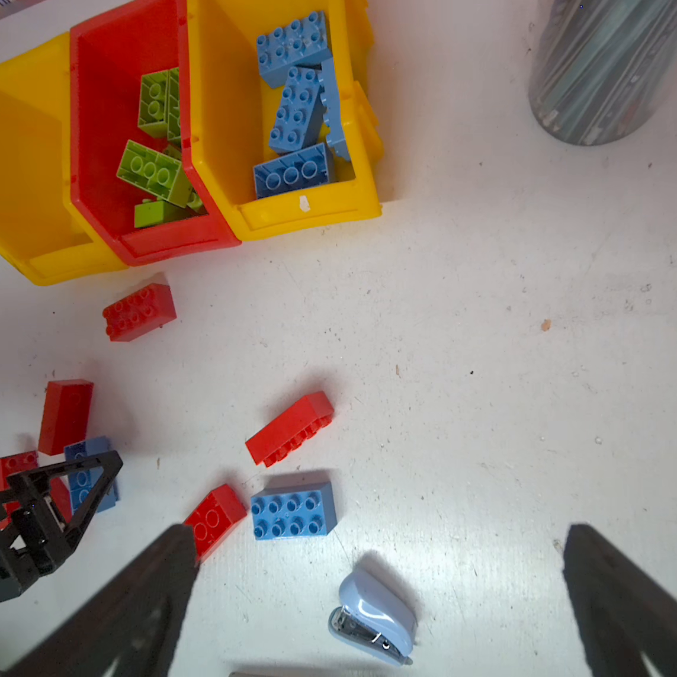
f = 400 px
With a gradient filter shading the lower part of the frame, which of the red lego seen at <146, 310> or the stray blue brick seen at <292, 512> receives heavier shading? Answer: the stray blue brick
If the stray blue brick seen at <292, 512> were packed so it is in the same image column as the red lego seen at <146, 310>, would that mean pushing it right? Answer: no
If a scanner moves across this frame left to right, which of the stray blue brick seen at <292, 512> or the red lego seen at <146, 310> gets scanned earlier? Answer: the red lego
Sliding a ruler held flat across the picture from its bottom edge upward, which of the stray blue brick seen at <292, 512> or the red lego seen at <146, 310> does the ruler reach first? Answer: the stray blue brick
